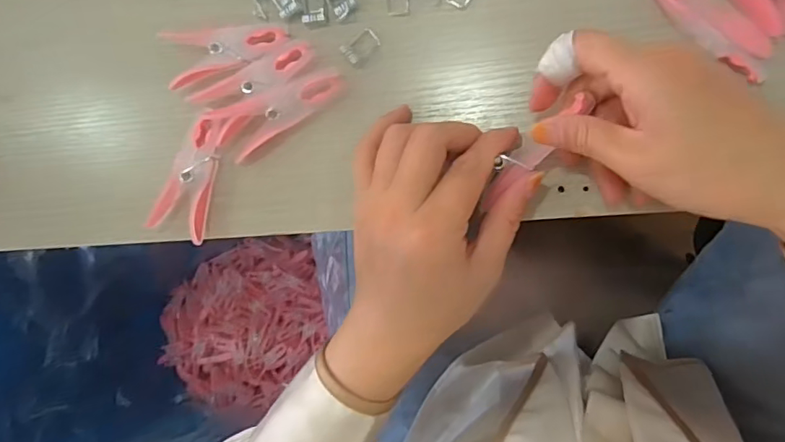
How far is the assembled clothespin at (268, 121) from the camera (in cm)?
30.9
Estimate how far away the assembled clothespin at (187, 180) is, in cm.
31.5
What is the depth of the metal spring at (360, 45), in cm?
31.0
